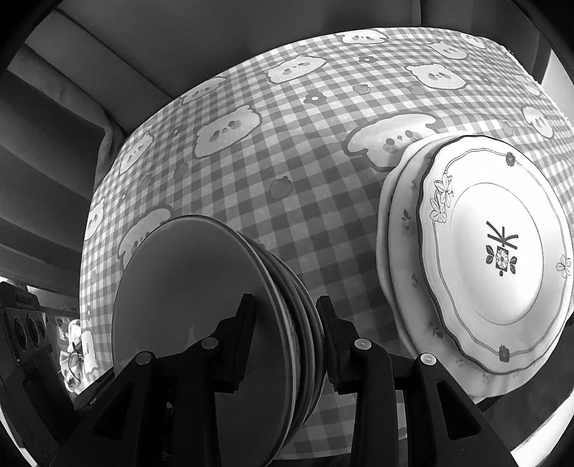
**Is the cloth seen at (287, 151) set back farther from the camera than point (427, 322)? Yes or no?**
Yes

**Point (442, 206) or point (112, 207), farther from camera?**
Point (112, 207)

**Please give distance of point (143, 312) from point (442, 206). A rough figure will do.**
0.21 m

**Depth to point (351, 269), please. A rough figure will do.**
0.17 m

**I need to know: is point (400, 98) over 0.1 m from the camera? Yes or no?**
Yes

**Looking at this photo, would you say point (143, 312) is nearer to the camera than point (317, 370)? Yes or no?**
No

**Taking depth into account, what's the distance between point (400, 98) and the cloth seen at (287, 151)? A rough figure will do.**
0.16 m

